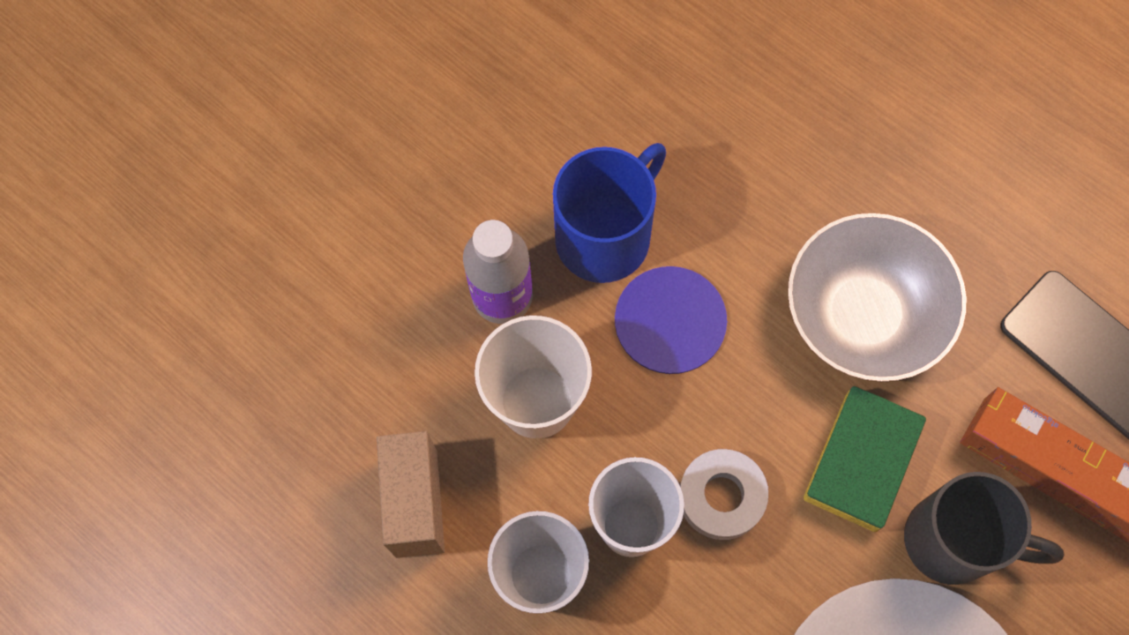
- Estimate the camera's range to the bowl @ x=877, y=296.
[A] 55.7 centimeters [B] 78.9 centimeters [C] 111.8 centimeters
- [C]
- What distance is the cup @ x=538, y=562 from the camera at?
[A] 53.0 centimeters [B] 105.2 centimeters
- [B]
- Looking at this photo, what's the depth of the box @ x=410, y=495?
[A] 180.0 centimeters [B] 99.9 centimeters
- [B]
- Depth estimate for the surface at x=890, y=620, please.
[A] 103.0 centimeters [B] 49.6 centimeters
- [A]
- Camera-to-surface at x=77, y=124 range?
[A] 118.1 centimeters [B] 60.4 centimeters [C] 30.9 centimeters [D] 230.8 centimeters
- [A]
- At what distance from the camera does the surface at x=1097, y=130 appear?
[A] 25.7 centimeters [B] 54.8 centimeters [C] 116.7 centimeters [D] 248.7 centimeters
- [C]
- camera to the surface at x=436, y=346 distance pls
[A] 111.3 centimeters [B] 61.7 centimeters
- [A]
